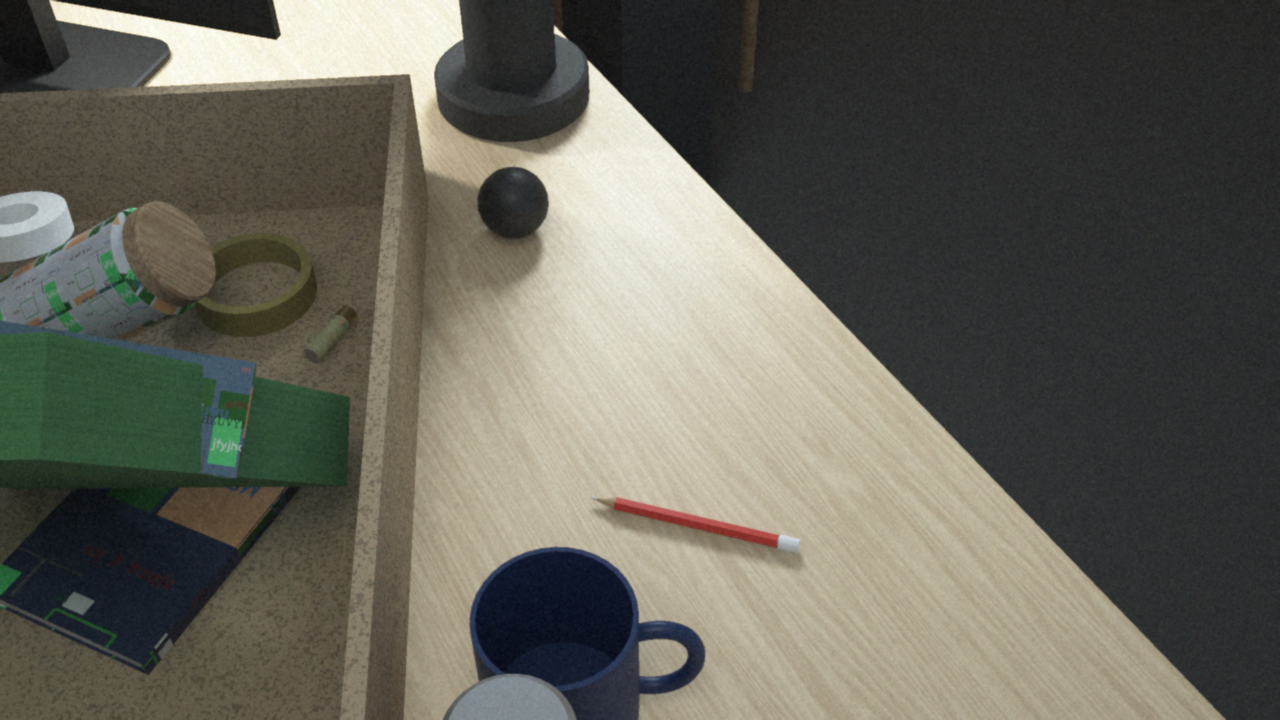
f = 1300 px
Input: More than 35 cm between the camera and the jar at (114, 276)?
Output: yes
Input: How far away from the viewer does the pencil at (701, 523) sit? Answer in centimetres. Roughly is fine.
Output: 84 cm
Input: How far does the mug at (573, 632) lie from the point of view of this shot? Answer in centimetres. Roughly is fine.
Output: 77 cm
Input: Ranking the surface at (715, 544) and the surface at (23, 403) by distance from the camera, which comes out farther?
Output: the surface at (715, 544)
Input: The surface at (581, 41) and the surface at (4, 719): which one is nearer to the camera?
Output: the surface at (4, 719)
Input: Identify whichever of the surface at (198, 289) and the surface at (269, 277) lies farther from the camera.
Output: the surface at (269, 277)
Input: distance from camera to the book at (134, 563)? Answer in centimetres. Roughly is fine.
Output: 81 cm
